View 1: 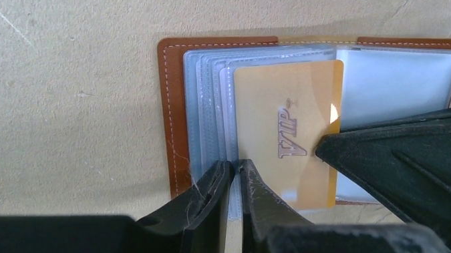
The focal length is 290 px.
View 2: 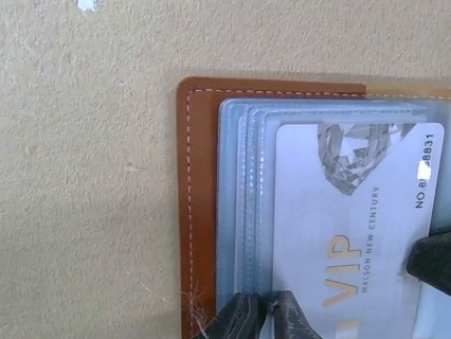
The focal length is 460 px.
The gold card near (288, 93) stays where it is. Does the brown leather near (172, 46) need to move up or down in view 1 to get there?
down

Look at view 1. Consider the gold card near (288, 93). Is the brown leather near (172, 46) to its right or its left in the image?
left

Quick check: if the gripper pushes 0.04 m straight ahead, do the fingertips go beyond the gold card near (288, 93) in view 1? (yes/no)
yes

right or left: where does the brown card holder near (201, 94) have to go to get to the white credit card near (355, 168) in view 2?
right

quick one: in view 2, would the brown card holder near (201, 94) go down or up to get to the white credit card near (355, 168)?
down

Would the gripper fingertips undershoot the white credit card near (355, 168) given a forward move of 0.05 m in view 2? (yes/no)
no

